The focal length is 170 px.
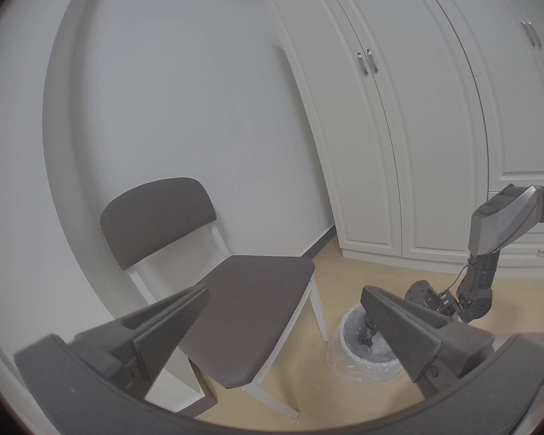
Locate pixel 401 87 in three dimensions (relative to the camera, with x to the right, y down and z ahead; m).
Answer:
(0.504, -0.503, 0.429)

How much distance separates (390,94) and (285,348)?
1.162 m

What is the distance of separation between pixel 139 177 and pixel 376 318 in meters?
0.766

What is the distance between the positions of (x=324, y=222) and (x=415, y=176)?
821 millimetres

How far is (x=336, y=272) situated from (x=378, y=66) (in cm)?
111.3

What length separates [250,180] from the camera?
0.871 m

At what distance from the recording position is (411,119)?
466mm

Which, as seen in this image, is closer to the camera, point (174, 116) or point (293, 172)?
point (174, 116)

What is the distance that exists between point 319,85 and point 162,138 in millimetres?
772

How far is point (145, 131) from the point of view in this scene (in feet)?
1.750

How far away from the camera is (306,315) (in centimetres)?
77.8

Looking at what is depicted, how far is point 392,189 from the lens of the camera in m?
0.665

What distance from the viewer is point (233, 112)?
76.9 cm

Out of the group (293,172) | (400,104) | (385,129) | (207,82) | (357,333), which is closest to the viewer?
(357,333)

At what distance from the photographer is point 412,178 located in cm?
57.1

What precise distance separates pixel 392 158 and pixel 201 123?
87.6cm

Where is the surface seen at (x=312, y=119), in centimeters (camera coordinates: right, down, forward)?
(21.5, -52.6, 79.8)

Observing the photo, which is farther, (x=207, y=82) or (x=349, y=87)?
(x=207, y=82)

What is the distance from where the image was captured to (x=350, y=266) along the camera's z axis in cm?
99.1

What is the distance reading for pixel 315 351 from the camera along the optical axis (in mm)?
581

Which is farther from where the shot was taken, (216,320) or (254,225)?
(254,225)

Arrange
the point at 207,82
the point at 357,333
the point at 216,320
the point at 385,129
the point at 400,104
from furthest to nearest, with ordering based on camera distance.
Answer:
the point at 207,82
the point at 385,129
the point at 400,104
the point at 357,333
the point at 216,320

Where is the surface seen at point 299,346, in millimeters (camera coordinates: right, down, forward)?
(110, 562, 627)
